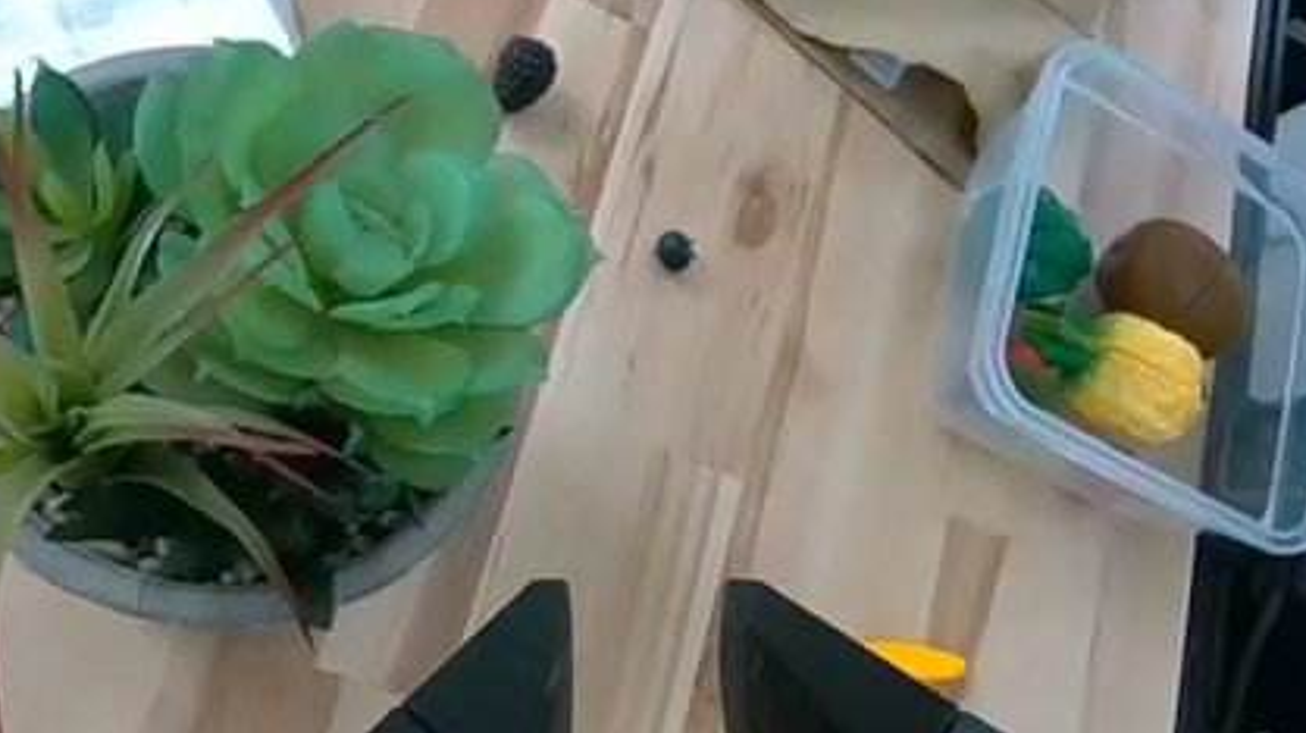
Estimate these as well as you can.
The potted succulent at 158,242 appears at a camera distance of 0.193 m.
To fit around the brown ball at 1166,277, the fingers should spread 0.062 m.
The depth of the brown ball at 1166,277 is 0.430 m.
